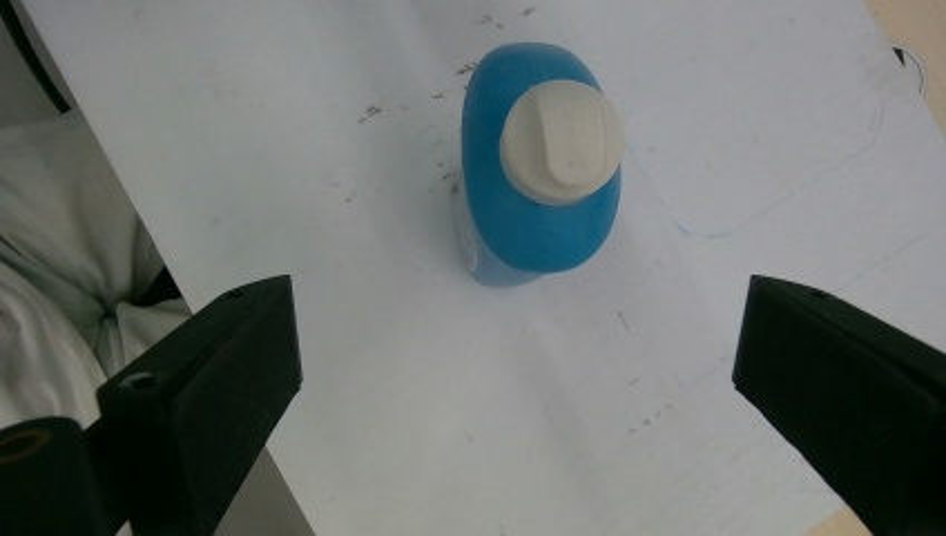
**Question:** Check the length of the bottle seen at (x=543, y=168).
**Answer:** 79 millimetres.

**Question:** What is the distance between the camera and the bottle seen at (x=543, y=168)?
**Answer:** 124 millimetres.

